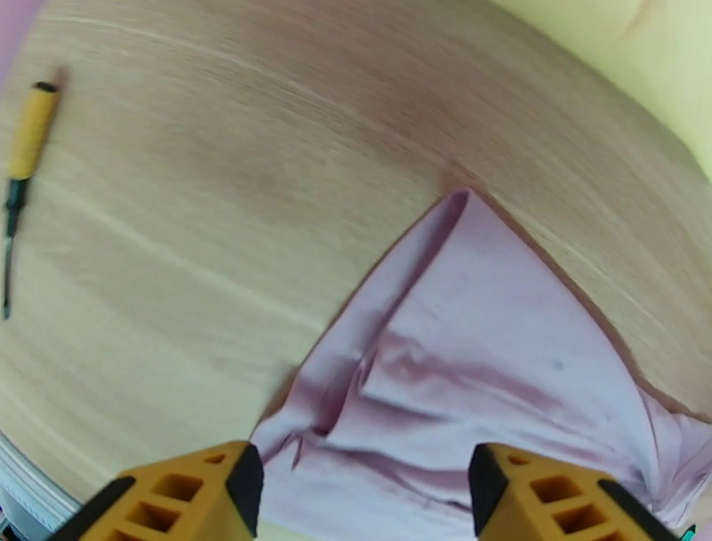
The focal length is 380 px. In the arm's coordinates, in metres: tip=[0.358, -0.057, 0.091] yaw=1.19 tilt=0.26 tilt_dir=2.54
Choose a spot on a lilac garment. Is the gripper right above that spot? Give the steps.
Lilac garment: at (463, 346)
Where the gripper would land: (355, 342)
Gap right in the picture ~ 0.052 m
Gap up in the picture ~ -0.004 m
Picture right, in the arm's axes = (cos(yaw), sin(yaw)) = (cos(1.19), sin(1.19)) = (0.372, 0.928)
Picture up, in the arm's axes = (-sin(yaw), cos(yaw)) = (-0.928, 0.372)
Move = gap right * picture right + gap up * picture up = 0.052 * (0.372, 0.928) + (-0.004) * (-0.928, 0.372) = (0.023, 0.047) m
Target = tip + move = (0.358, -0.057) + (0.023, 0.047) = (0.381, -0.010) m
Length of the move = sqrt(0.023**2 + 0.047**2) = 0.052 m
Lined up (within 0.02 m)? 0.052 >= 0.02, so no
